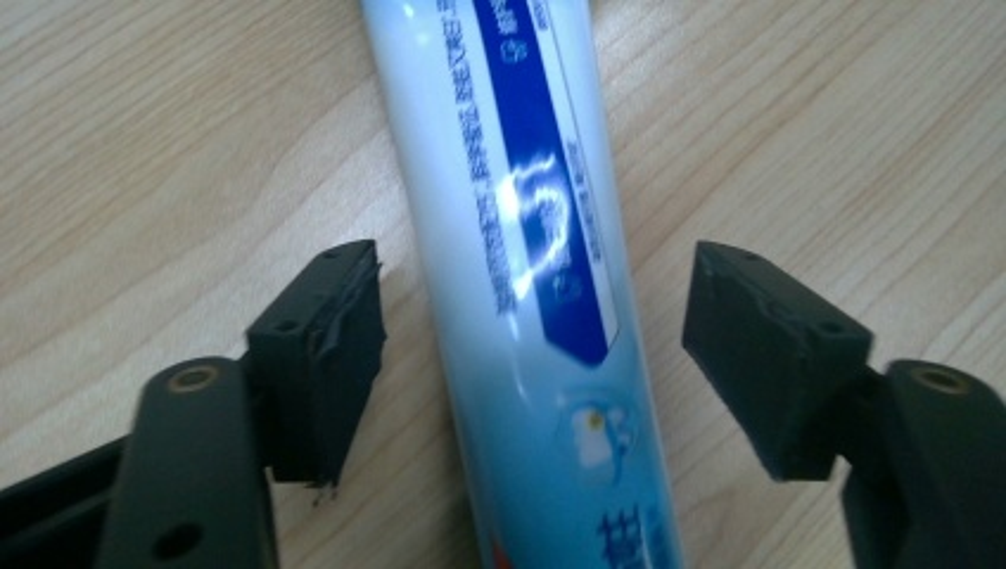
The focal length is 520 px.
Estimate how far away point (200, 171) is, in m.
0.115
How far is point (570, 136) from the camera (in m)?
0.096
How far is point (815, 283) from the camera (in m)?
0.127
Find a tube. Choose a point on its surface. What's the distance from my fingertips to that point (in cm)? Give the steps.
Where the fingertips would meet: pixel (549, 293), depth ≈ 11.2 cm
Tube: pixel (487, 65), depth ≈ 9.6 cm
Forward = object depth − fingertip depth = 9.6 − 11.2 = -1.6 cm
Right of the fingertips ≈ -1.3 cm
Down from the fingertips ≈ -4.3 cm
Total distance = √(forward² + right² + down²) = √((-1.6)² + (-1.3)² + (-4.3)²) = 4.8 cm
